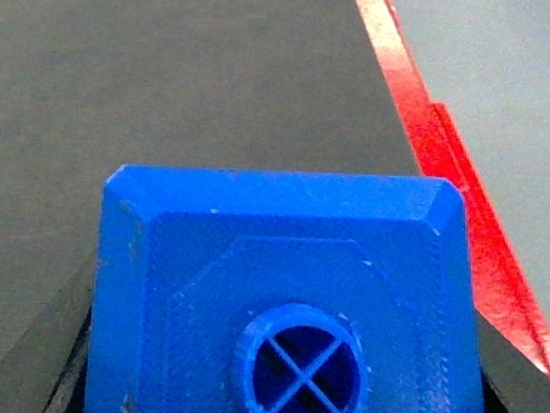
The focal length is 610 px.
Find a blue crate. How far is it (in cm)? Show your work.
Location: (282, 316)
Opposite edges: (93, 314), (474, 314)
Size in the image = 474 − 93 = 381 px
Actual size ≈ 4.3 cm
Depth = focal length × actual size / size in the image = 610 × 4.3 / 381 = 6.9 cm
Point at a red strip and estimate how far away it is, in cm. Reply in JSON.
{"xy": [504, 297], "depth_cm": 32.9}
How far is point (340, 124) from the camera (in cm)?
46.8
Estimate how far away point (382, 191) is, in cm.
7.1
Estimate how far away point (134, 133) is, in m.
0.474
